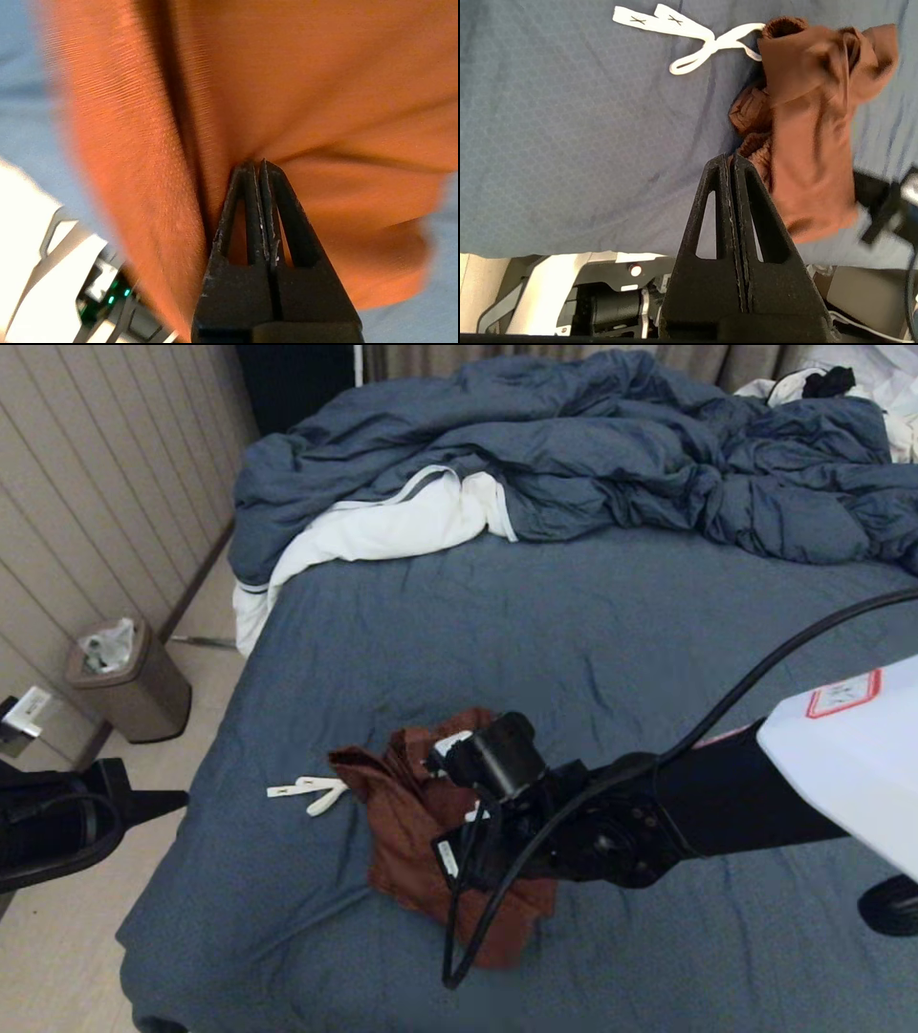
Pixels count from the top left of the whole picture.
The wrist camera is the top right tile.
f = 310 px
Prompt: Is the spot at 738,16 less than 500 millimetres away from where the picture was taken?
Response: Yes.

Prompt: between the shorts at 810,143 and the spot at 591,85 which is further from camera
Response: The shorts at 810,143.

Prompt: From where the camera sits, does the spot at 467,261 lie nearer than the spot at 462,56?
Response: No.

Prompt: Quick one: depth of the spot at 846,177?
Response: About 348 millimetres.

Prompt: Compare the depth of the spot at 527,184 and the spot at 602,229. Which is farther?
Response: The spot at 602,229.

